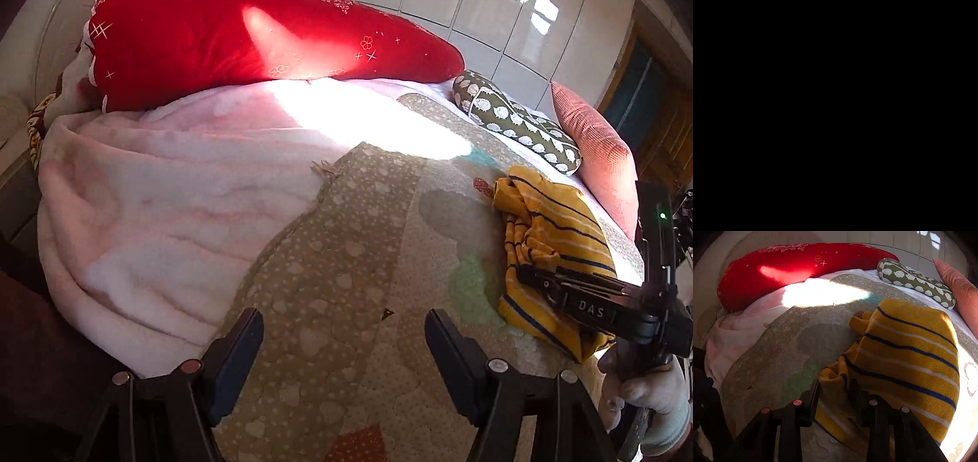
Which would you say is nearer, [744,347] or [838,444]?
[838,444]

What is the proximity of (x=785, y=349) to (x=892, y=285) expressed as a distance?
1.518 ft

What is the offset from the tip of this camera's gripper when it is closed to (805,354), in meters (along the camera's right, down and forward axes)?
(-0.050, -0.035, 0.064)

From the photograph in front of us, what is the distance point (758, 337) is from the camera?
0.23 meters

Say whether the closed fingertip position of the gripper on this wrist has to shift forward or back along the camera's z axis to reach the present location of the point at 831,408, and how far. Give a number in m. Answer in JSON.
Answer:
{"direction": "back", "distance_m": 0.022}

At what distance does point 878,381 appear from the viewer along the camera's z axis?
0.339ft

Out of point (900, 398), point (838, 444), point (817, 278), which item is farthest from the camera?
point (817, 278)

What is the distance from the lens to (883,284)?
30.7 cm

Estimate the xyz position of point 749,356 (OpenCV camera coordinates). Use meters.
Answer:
(-0.194, 0.007, 0.199)

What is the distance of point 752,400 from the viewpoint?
0.14 metres

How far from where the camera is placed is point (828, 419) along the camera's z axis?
0.10 meters

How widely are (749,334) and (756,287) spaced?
263 mm

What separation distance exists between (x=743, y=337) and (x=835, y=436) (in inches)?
13.84

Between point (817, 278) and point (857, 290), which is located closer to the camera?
point (857, 290)

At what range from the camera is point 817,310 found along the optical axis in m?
0.26

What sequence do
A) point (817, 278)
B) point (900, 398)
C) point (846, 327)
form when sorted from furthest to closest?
point (817, 278) → point (846, 327) → point (900, 398)

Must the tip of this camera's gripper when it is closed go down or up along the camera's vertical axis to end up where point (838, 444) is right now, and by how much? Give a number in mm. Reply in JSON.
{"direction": "down", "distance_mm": 83}

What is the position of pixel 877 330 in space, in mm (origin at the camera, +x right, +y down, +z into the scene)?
(53, -29, 123)

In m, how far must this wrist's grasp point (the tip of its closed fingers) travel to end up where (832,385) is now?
0.03

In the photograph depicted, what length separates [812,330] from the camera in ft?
0.73

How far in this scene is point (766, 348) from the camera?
211mm

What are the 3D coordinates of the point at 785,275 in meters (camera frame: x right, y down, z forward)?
(-0.209, -0.340, 0.352)

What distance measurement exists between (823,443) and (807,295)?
0.38 meters

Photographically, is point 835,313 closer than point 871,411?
No

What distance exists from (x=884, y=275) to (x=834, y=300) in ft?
0.91

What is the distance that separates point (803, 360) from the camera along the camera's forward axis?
18.6cm

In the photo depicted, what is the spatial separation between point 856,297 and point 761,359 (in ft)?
0.95
